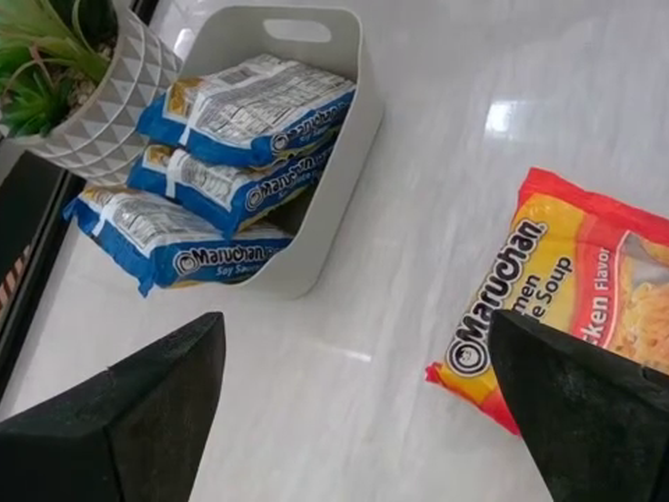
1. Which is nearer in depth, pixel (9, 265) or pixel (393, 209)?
Pixel (393, 209).
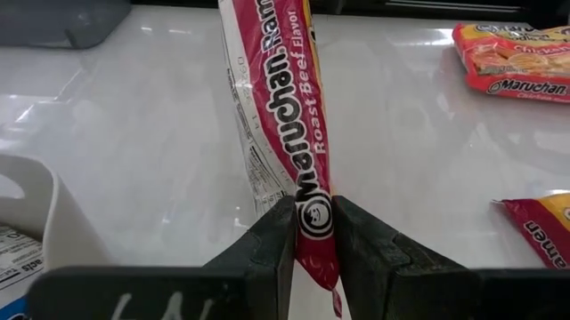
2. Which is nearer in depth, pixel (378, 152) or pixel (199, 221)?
Pixel (199, 221).
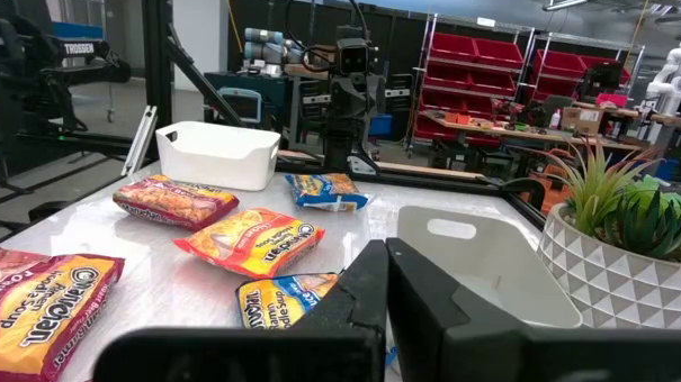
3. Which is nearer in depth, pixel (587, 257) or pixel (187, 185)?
Pixel (587, 257).
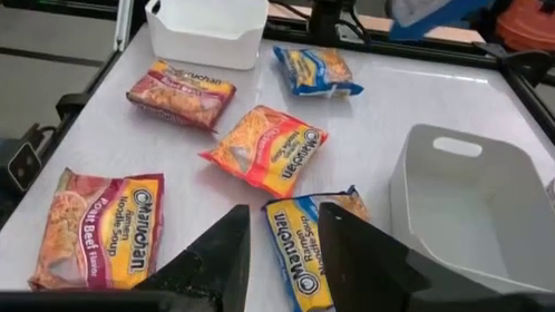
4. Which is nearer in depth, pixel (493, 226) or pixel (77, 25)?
Pixel (493, 226).
